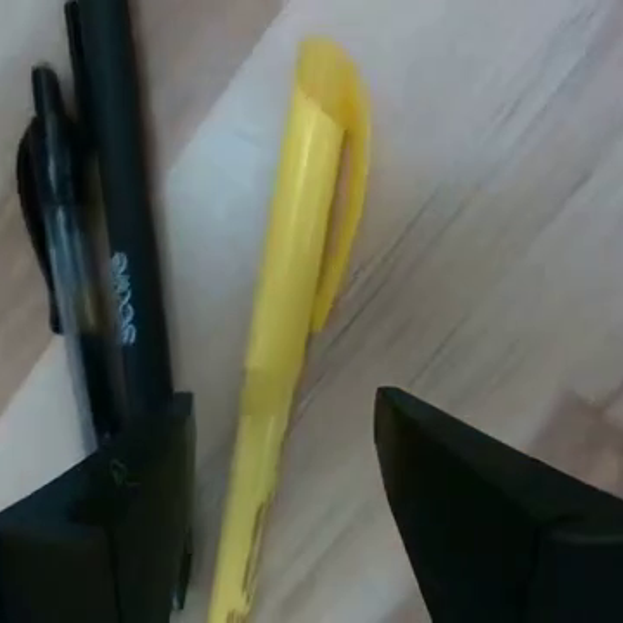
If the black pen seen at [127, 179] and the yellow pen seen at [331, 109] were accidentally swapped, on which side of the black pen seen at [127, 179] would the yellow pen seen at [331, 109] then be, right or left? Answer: left
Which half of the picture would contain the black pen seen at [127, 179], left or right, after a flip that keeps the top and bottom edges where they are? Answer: right
